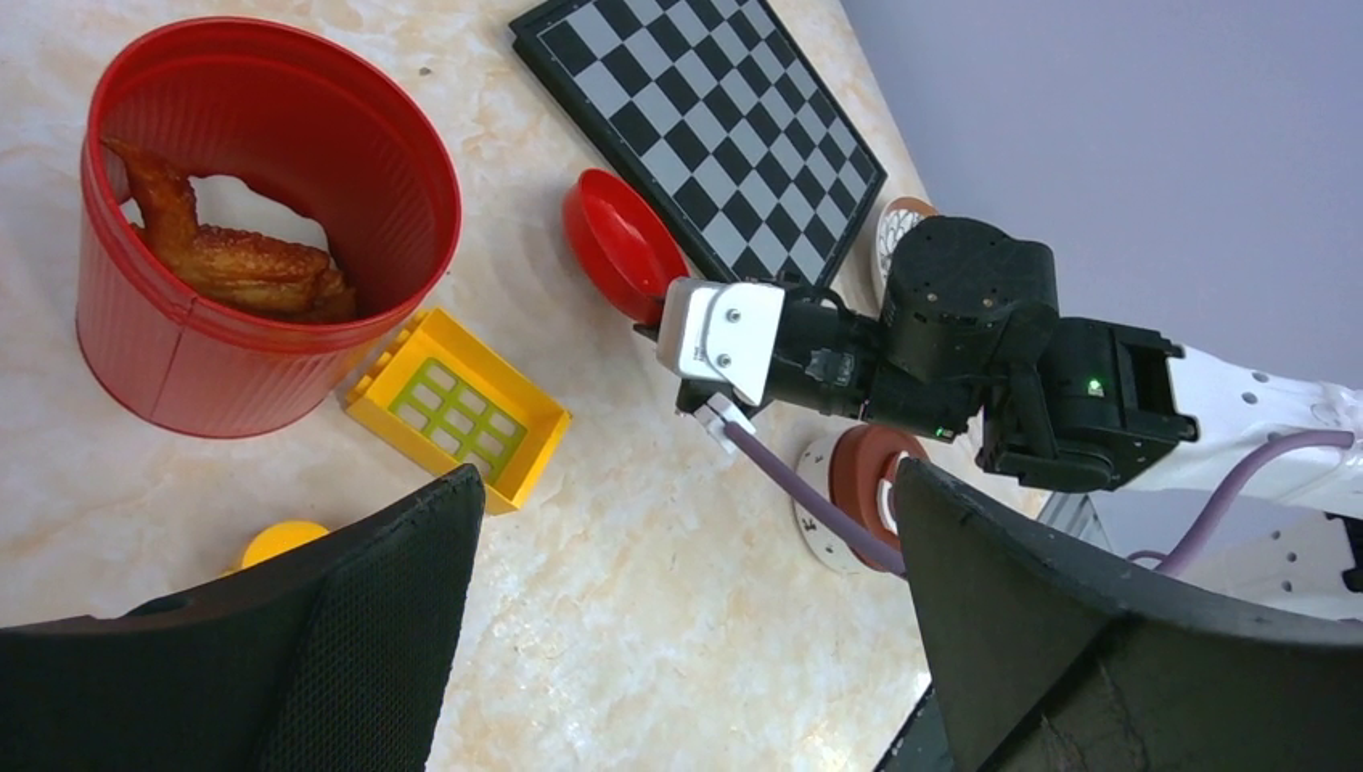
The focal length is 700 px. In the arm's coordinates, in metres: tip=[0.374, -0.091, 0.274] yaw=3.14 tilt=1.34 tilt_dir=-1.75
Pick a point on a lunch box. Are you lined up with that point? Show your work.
Lunch box: pixel (849, 483)
Spot straight below the gripper: (369, 591)
Error right in the picture ≈ 0.302 m
Error up in the picture ≈ 0.095 m
Picture right, in the arm's axes = (cos(yaw), sin(yaw)) = (cos(3.14), sin(3.14)) = (-1.000, 0.002)
Picture up, in the arm's axes = (-sin(yaw), cos(yaw)) = (-0.002, -1.000)
Move = error right × picture right + error up × picture up = 0.302 × (-1.000, 0.002) + 0.095 × (-0.002, -1.000) = (-0.302, -0.094) m
Goal = tip + move = (0.374, -0.091) + (-0.302, -0.094) = (0.072, -0.185) m
Distance to move = √((-0.302)² + (-0.094)²) = 0.316 m
Lined up (within 0.02 m)? 0.316 ≥ 0.02, so no
